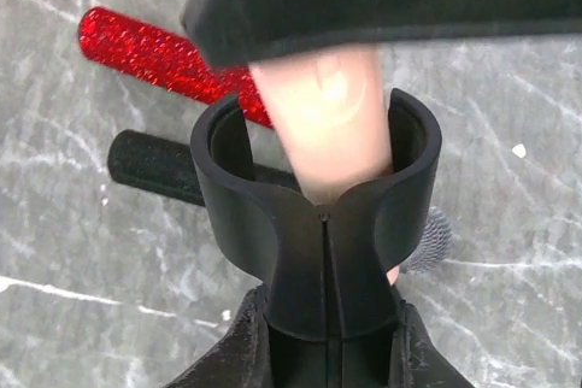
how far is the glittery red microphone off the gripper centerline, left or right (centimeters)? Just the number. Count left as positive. 16
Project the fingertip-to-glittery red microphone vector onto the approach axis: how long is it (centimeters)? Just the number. 25
